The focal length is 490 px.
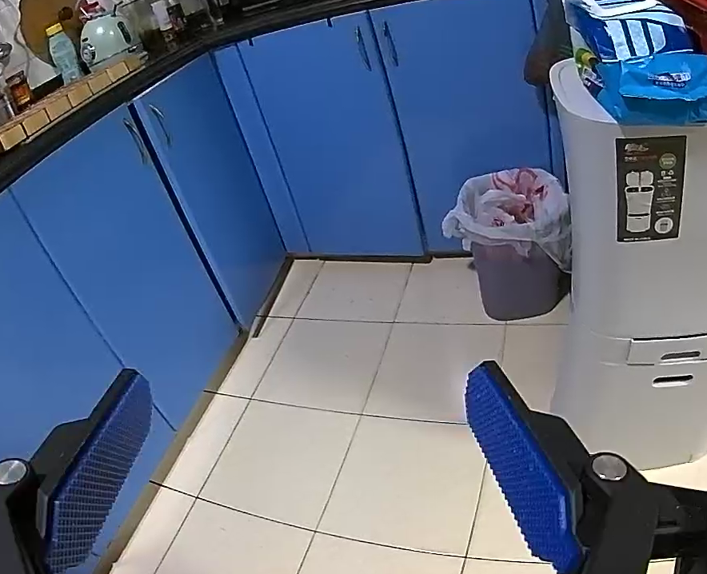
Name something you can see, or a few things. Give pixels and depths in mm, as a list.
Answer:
- tall white container [677,281]: 524 mm

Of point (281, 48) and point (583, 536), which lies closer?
point (583, 536)

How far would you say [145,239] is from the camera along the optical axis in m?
1.016

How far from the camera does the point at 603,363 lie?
66.5 cm

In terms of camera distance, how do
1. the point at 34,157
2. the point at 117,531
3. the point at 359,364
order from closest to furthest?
the point at 34,157, the point at 117,531, the point at 359,364

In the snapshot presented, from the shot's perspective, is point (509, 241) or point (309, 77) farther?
point (309, 77)

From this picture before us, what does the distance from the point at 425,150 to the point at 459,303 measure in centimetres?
41.4

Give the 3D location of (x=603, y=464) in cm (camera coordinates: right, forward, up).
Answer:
(4.9, 8.2, -3.5)

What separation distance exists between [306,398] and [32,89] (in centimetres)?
118.1

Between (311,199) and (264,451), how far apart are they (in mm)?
737

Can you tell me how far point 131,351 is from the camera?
98.3 centimetres

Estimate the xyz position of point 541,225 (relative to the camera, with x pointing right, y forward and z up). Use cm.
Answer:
(41.2, 101.7, 12.6)

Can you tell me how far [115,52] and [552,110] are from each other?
1.206 m

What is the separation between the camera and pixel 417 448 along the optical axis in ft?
3.301

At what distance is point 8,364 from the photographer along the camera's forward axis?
0.691 metres

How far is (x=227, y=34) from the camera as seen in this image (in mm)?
1137

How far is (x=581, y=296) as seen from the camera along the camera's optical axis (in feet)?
2.133

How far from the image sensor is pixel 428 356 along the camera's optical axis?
47.19 inches
